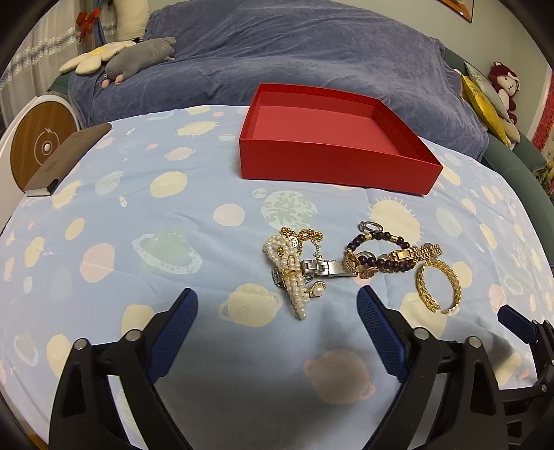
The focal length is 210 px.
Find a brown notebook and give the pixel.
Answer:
(66, 161)

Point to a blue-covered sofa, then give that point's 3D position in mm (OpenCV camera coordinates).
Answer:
[294, 52], at (82, -902, 789)

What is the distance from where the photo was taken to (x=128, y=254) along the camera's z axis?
0.514 feet

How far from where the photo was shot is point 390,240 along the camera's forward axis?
18.9 centimetres

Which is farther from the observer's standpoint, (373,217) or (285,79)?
(285,79)

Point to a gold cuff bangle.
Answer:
(438, 286)

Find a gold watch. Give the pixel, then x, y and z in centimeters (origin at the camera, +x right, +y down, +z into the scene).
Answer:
(416, 253), at (13.0, 1.9, 17.2)

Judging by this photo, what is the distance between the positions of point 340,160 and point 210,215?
0.456 ft

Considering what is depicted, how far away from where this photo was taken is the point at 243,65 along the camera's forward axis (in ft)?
2.13

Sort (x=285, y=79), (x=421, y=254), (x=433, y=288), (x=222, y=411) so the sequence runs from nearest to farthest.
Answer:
(x=222, y=411) < (x=433, y=288) < (x=421, y=254) < (x=285, y=79)

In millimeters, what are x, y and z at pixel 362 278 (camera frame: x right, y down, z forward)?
(69, 37, 163)

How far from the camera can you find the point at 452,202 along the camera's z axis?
241mm

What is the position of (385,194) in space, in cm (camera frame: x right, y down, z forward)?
(12.7, -4.6, 22.9)

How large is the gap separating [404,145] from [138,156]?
1.319 ft

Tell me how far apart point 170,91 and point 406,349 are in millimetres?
965

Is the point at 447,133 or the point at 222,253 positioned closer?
the point at 222,253

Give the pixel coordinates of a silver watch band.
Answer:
(324, 268)

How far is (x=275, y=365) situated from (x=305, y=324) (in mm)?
35

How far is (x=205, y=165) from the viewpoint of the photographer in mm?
236

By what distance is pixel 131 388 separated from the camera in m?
0.04

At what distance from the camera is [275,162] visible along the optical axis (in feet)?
0.68

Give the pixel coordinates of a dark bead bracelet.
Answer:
(377, 251)

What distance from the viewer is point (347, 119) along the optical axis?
351mm
